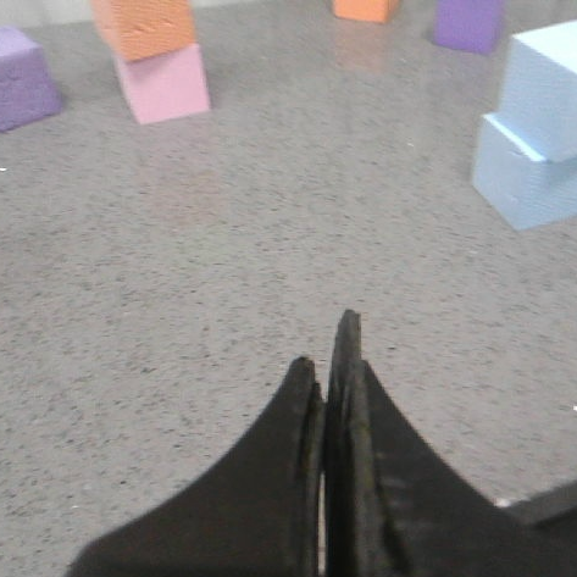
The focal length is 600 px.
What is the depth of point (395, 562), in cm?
6.2
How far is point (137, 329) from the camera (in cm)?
34.9
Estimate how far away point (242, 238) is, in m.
0.409
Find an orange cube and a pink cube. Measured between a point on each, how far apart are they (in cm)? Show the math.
Orange cube: pixel (142, 29), depth ~ 45.9 cm
Pink cube: pixel (162, 86), depth ~ 50.1 cm
Gap across the image ~ 3.0 cm
Depth gap = 50.1 - 45.9 = 4.2 cm
Distance = sqrt(gap across the image**2 + depth gap**2) = sqrt(3.0**2 + 4.2**2) = 5.2 cm
